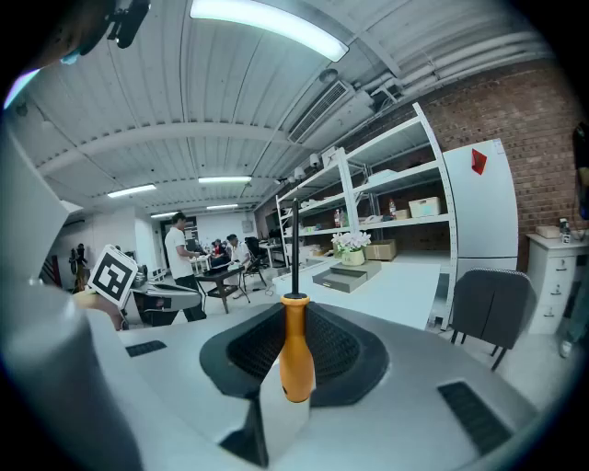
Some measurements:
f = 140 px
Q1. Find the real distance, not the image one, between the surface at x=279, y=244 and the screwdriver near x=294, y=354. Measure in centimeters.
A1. 413.7cm

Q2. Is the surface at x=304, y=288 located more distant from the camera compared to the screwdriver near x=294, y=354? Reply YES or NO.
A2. YES

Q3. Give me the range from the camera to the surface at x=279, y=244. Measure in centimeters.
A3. 420.3cm

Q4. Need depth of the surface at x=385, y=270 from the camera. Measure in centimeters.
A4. 67.7cm

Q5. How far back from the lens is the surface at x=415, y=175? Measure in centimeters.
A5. 94.6cm

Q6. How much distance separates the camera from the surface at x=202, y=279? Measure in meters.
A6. 1.663m

